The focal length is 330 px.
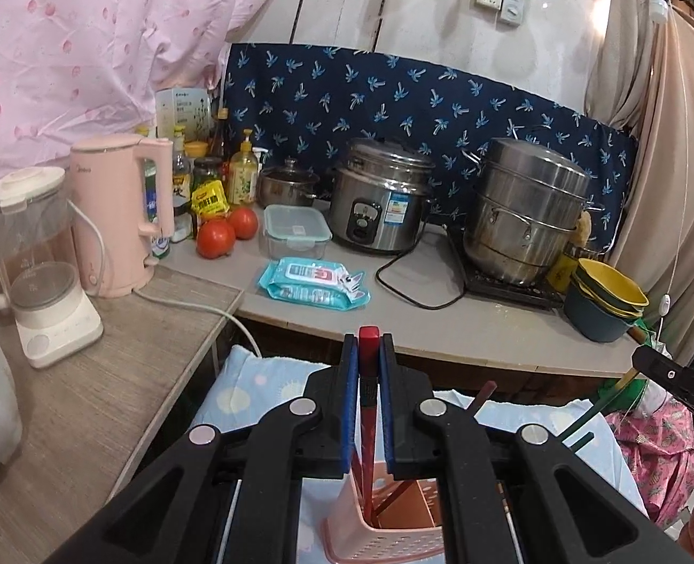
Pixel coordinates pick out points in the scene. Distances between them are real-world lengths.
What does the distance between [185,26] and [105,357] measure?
78.5cm

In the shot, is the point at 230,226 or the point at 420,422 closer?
the point at 420,422

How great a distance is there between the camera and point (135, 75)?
1.728 feet

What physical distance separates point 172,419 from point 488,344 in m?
0.543

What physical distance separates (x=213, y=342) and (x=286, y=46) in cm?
87.1

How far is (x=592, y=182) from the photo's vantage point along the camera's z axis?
32.61 inches

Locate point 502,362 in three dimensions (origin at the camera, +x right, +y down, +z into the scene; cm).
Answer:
(28.0, 15.2, 54.0)

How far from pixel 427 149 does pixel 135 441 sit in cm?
99.0

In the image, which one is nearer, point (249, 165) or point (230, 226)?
point (230, 226)

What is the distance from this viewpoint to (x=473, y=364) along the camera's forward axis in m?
0.590

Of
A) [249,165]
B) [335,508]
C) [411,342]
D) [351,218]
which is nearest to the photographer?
[335,508]

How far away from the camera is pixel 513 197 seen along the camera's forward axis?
624 mm

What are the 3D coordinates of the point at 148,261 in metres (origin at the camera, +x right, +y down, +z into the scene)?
(-0.335, -0.029, 0.480)

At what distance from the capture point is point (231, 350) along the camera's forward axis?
0.496 meters

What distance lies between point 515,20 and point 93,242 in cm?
127.5

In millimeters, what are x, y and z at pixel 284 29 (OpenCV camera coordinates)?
(-229, -843, 857)

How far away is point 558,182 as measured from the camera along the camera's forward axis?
56.3 cm

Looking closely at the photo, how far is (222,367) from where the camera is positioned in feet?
1.512

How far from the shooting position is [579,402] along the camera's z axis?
1.721 ft

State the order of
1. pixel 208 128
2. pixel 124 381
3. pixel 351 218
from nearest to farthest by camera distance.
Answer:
pixel 124 381 → pixel 351 218 → pixel 208 128

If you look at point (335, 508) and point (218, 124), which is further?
point (218, 124)

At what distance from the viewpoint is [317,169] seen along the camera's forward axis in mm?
1029

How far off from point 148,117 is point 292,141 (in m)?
0.477
